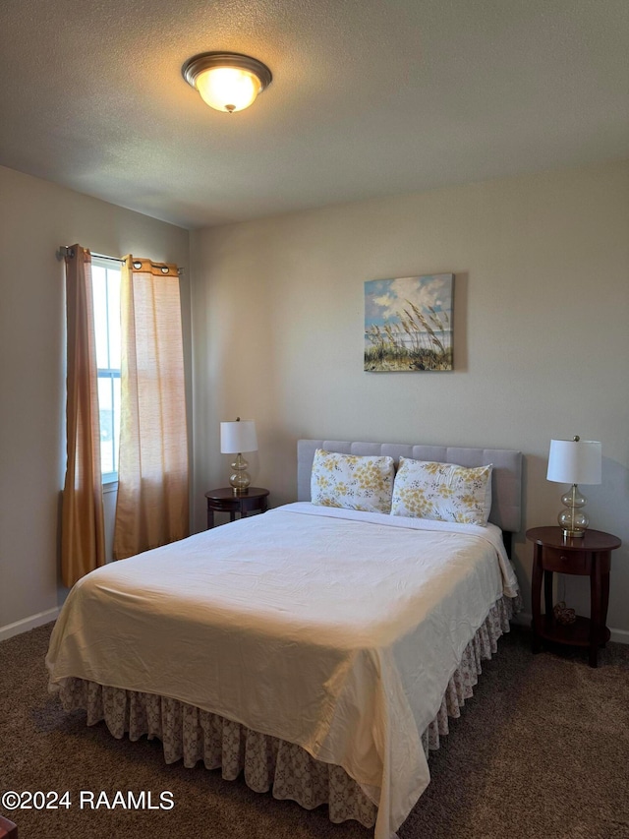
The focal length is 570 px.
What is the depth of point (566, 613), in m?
3.168
